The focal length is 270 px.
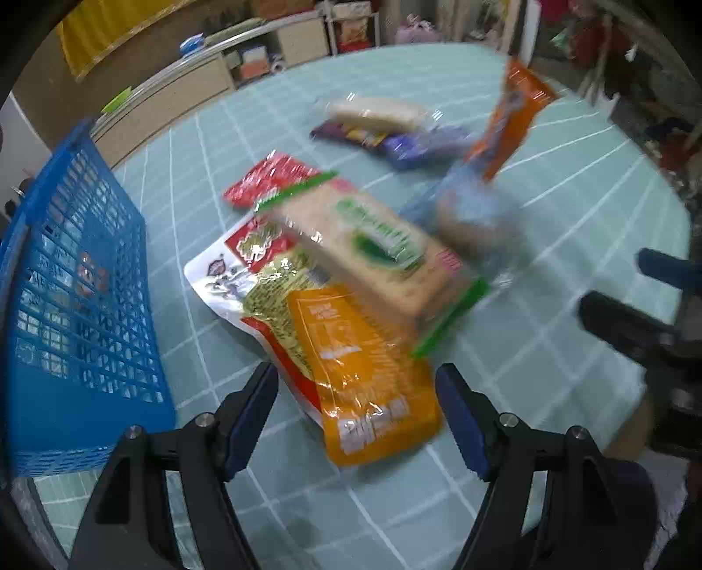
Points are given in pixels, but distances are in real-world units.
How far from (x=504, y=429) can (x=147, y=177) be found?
0.372 meters

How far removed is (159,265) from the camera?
6.57 inches

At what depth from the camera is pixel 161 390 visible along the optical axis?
12.2 centimetres

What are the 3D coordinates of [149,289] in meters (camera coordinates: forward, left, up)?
(0.159, 0.154, 0.003)

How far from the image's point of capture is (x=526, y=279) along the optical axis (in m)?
0.137

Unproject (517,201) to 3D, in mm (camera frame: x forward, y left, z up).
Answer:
(159, -115, 66)

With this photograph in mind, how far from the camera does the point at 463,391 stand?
0.288 feet

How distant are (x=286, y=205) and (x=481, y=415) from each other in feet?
0.472

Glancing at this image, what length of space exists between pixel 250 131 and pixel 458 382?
0.276m

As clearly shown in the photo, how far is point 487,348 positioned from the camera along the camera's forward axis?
0.410 ft

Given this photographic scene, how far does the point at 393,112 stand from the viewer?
0.179 meters

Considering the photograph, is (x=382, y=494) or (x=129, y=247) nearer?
(x=382, y=494)

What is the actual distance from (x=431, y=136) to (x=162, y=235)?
22.8cm

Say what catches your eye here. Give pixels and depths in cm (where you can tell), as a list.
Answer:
- blue basket (66,285)
- red pack (272,177): 17.7 cm
- orange pack (363,373)

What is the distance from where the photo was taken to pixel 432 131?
17.5cm

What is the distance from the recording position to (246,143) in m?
0.213

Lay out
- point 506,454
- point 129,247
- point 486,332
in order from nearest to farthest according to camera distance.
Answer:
point 506,454 < point 486,332 < point 129,247
